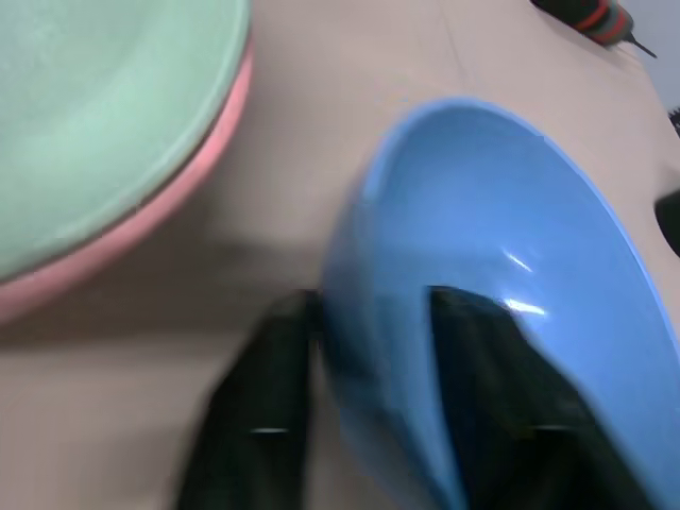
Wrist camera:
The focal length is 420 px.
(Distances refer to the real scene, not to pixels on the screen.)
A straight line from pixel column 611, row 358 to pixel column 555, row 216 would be 6.0 cm long.
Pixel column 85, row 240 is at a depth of 7.2 cm.
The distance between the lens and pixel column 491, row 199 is 15.7 cm.
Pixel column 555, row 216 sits 16.4 cm from the camera.
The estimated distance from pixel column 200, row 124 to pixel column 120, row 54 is 4.4 cm.
